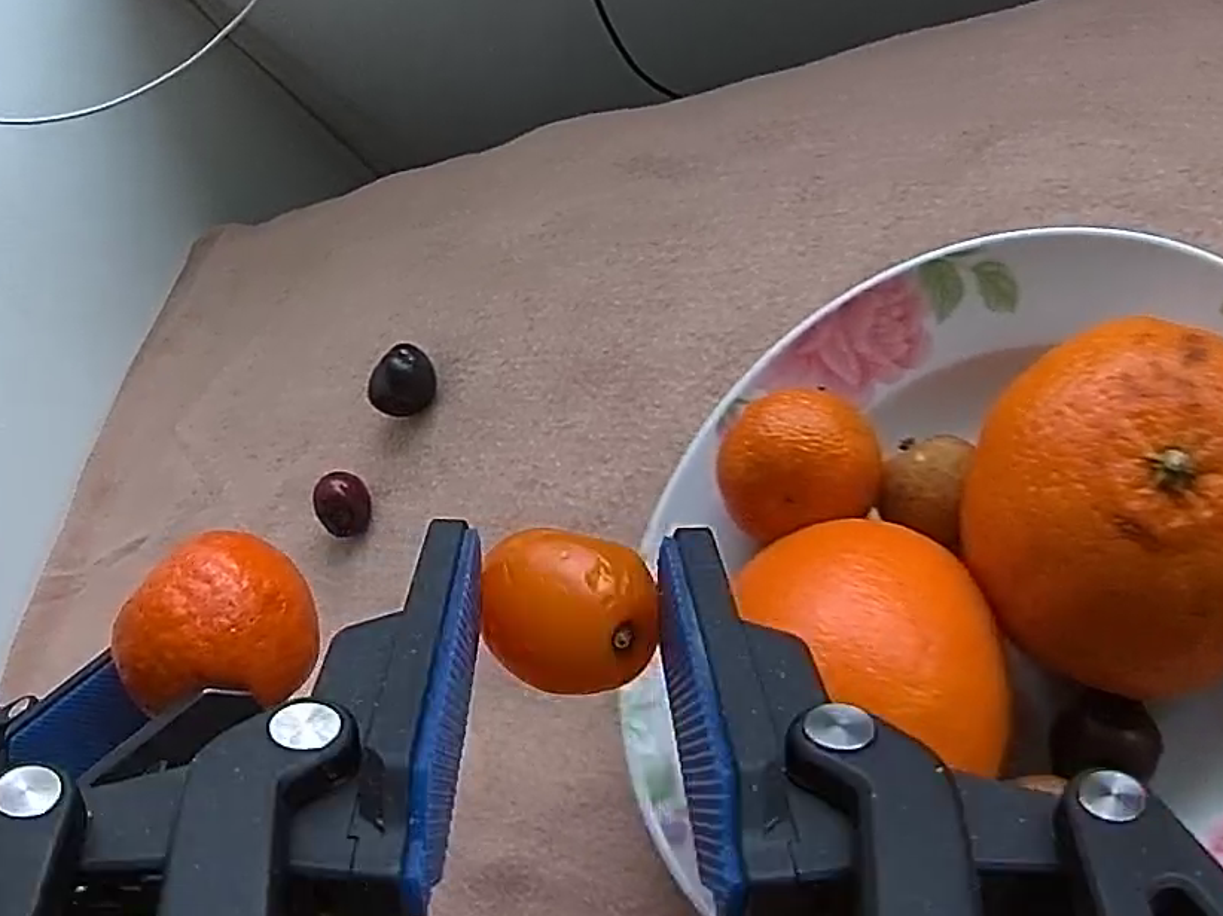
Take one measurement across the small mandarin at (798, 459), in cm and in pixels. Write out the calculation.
True size ≈ 3.8 cm
Endpoints: (715, 483), (879, 437)
Size in the image = √((879 − 715)² + (483 − 437)²) = 170 px
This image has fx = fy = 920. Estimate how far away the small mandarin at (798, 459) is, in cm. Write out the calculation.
Distance from the camera = focal length × true size ÷ size in the image = 920 × 3.8 ÷ 170 = 20.6 cm
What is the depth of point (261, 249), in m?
0.508
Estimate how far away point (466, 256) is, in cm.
38.4
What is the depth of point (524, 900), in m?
0.208
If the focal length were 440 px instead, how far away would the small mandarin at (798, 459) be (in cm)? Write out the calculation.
Distance from the camera = focal length × true size ÷ size in the image = 440 × 3.8 ÷ 170 = 9.8 cm
